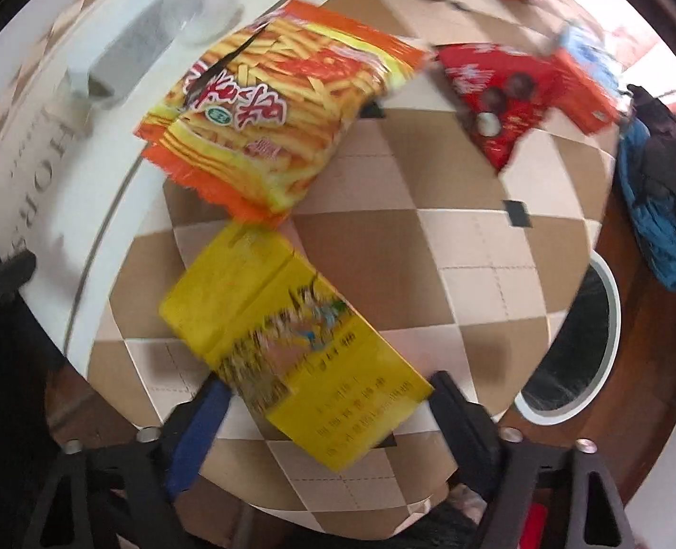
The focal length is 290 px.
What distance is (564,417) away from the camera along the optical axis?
26.6 centimetres

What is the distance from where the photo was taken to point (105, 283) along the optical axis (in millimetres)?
116

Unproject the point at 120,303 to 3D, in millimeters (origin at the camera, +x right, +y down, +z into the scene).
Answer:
(-107, 12, 115)

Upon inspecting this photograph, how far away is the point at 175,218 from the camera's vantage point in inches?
4.50

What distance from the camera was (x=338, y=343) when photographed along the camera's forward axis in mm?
96

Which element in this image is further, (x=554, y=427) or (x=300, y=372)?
(x=554, y=427)

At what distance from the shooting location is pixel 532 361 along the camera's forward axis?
106 mm

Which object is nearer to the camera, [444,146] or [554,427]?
[444,146]

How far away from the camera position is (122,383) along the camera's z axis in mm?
114

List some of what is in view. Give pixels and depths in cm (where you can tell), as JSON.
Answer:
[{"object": "bin", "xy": [573, 348]}, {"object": "yellow box", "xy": [292, 338], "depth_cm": 9.6}]

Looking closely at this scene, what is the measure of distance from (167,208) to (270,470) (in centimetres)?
12.8

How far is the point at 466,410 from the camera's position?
7.6 cm

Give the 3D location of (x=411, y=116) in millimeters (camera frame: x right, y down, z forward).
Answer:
(31, -68, 109)

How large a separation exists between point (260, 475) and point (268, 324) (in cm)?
7.8

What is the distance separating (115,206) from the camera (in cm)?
11.9

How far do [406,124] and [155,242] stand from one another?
4.76 inches

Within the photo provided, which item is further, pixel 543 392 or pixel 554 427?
pixel 554 427

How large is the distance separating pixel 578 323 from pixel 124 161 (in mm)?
575
